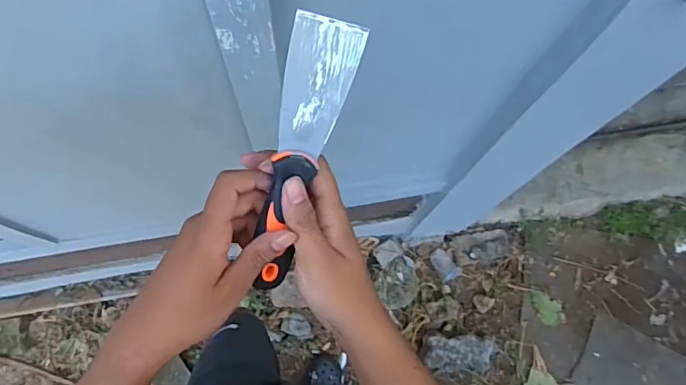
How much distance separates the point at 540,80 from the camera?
0.649 metres

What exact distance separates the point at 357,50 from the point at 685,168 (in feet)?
5.837

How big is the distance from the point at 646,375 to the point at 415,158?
128.7 centimetres

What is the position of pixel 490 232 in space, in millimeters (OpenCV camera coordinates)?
(460, 127, 1626)

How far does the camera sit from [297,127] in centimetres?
36.5

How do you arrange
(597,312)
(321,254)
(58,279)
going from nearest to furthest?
1. (321,254)
2. (58,279)
3. (597,312)

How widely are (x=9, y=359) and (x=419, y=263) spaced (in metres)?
1.240

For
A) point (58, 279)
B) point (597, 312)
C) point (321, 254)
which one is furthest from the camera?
point (597, 312)

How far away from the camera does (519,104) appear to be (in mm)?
713

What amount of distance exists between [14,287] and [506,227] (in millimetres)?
1454

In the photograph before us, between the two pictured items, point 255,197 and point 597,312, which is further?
point 597,312

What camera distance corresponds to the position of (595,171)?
5.526 feet

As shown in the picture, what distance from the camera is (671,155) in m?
1.740

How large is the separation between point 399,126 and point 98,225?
0.557m

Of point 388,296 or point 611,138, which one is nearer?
point 388,296

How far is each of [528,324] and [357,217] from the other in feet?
2.328

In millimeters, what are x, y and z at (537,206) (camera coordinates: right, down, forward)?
(619, 46, 1658)

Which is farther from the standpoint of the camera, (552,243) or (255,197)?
(552,243)

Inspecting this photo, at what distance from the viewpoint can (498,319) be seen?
1624mm

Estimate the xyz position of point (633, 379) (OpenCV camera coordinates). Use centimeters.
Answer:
(92.7, 60.0, 167.7)

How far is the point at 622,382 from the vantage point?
1666mm

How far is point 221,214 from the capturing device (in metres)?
0.360

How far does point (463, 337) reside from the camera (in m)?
1.542
